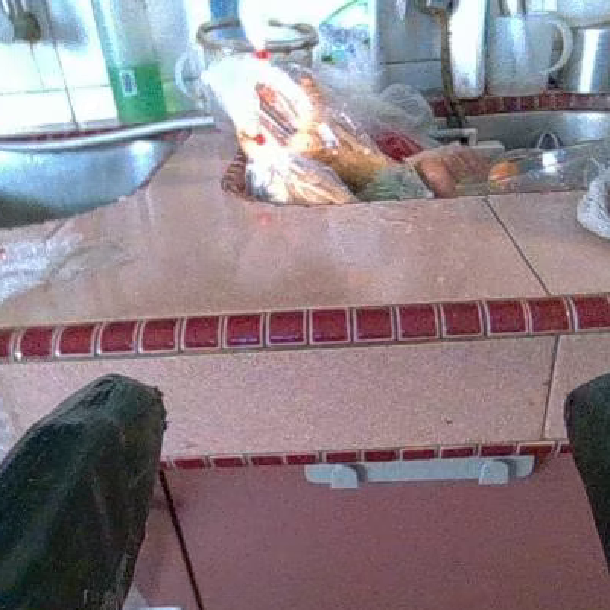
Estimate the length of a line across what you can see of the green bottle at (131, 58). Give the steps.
Physical size ~ 5.8 cm
Endpoints: (107, 64), (157, 53)
Apparent size = sqrt((157 - 107)**2 + (64 - 53)**2) = 51 px
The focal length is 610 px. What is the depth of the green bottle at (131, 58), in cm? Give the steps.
Depth = focal length * physical size / apparent size = 610 * 5.8 / 51 = 69.4 cm
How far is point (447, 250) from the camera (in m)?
0.323
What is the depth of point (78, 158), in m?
0.704
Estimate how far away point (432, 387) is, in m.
0.274
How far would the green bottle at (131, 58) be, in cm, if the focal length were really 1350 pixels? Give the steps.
Depth = focal length * physical size / apparent size = 1350 * 5.8 / 51 = 153.5 cm
